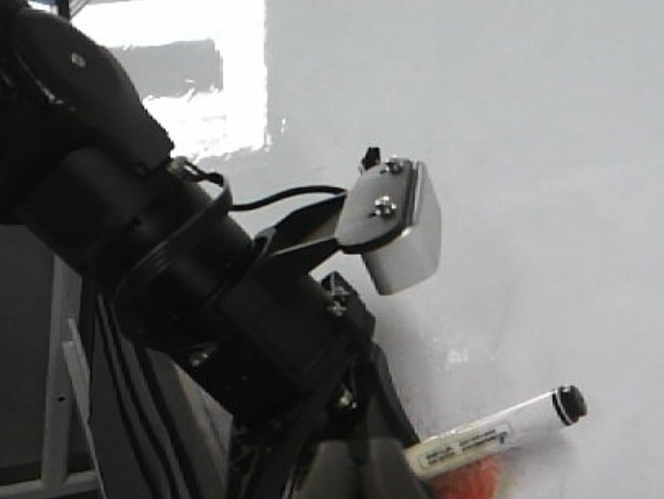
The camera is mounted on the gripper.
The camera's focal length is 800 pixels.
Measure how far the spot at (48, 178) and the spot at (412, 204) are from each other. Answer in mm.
125 millimeters

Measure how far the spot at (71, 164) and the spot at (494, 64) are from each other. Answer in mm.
280 millimeters

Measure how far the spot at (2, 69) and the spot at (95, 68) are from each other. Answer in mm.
31 millimeters

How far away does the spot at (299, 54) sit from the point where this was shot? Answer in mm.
593 millimeters

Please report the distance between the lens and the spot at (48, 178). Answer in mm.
283 millimeters

